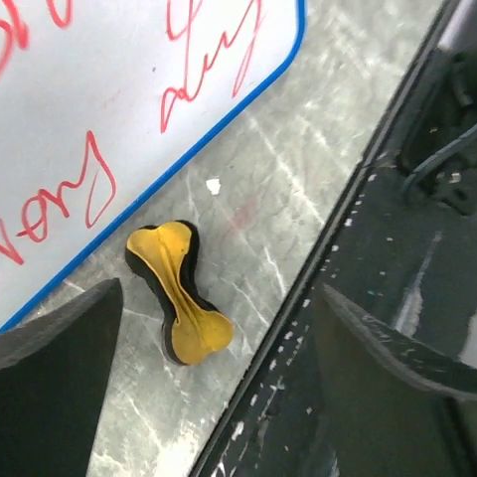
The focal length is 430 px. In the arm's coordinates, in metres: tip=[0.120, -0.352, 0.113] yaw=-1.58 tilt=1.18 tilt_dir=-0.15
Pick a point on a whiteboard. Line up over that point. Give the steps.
Whiteboard: pixel (15, 113)
Going straight down, the gripper lands at: (179, 311)
Error right in the picture ~ -0.072 m
Error up in the picture ~ 0.054 m
Picture right, in the arm's axes = (cos(yaw), sin(yaw)) = (cos(-1.58), sin(-1.58)) = (-0.009, -1.000)
Picture up, in the arm's axes = (-sin(yaw), cos(yaw)) = (1.000, -0.009)
Move = error right * picture right + error up * picture up = -0.072 * (-0.009, -1.000) + 0.054 * (1.000, -0.009) = (0.055, 0.072) m
Goal = tip + move = (0.120, -0.352) + (0.055, 0.072) = (0.175, -0.280) m
Distance to move = sqrt(0.055**2 + 0.072**2) = 0.091 m
Lined up to begin with (within 0.02 m)? 0.091 >= 0.02, so no
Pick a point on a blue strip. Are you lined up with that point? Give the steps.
Blue strip: pixel (223, 123)
Going straight down, the gripper lands at: (179, 311)
Error right in the picture ~ 0.015 m
Error up in the picture ~ 0.096 m
Picture right, in the arm's axes = (cos(yaw), sin(yaw)) = (cos(-1.58), sin(-1.58)) = (-0.009, -1.000)
Picture up, in the arm's axes = (-sin(yaw), cos(yaw)) = (1.000, -0.009)
Move = error right * picture right + error up * picture up = 0.015 * (-0.009, -1.000) + 0.096 * (1.000, -0.009) = (0.096, -0.016) m
Goal = tip + move = (0.120, -0.352) + (0.096, -0.016) = (0.216, -0.368) m
Distance to move = sqrt(0.096**2 + (-0.016)**2) = 0.097 m
Lined up (within 0.02 m)? 0.097 >= 0.02, so no
